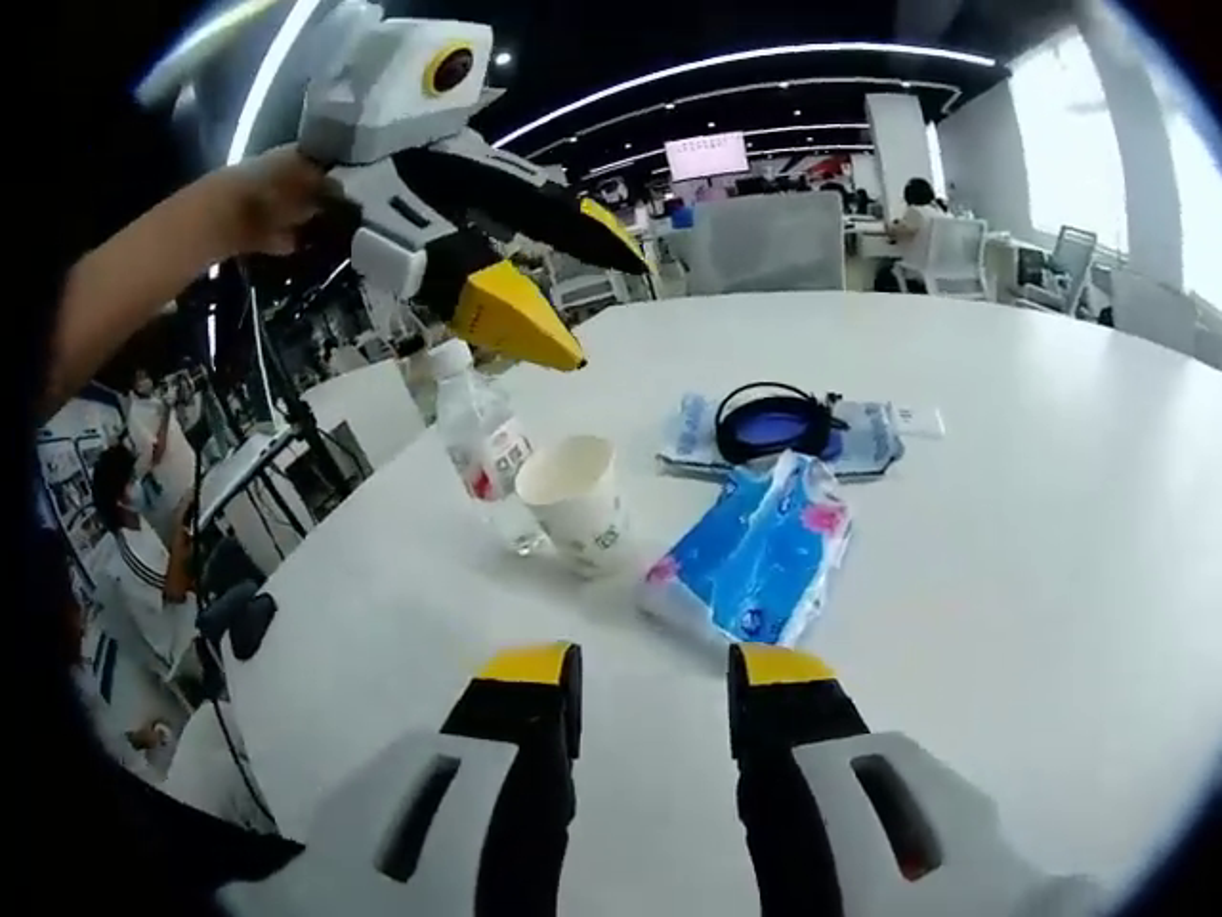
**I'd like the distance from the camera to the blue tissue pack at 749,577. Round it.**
Its depth is about 23 cm.

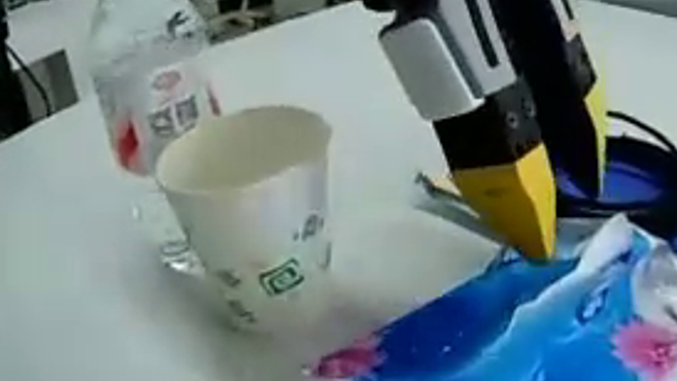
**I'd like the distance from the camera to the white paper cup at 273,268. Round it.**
Its depth is about 21 cm.

